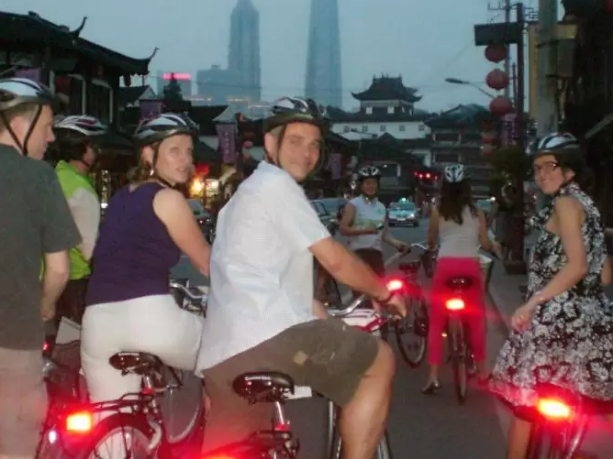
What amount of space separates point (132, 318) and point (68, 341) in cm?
110

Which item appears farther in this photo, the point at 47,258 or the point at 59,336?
the point at 59,336

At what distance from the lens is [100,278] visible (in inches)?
172

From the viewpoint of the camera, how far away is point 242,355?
363 cm

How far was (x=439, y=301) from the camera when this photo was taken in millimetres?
8960

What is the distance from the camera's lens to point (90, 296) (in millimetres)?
4402

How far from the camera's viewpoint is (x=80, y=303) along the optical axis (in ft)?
18.1

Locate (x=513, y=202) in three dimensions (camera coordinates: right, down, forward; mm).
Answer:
(4226, -548, 21844)

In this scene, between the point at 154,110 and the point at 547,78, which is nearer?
the point at 547,78

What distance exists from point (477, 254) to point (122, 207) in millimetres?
5168

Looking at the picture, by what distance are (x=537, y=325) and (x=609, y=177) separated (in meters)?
27.3

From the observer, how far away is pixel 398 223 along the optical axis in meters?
60.9

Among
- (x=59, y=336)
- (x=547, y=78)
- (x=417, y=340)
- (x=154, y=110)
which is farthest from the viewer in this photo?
(x=154, y=110)

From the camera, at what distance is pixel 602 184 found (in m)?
33.0

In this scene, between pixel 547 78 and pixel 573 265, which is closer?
pixel 573 265

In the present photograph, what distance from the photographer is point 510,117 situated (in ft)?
93.7

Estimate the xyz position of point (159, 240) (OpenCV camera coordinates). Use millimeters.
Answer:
(-602, 45, 4330)

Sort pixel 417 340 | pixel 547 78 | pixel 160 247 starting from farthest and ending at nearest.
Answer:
pixel 547 78 → pixel 417 340 → pixel 160 247

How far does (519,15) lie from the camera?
83.0ft

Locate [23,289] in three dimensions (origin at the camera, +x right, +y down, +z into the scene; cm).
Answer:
(-97, 21, 364)

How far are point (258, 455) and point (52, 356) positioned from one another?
6.88ft

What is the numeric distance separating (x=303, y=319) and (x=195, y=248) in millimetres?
820

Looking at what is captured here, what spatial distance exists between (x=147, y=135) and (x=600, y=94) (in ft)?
89.7
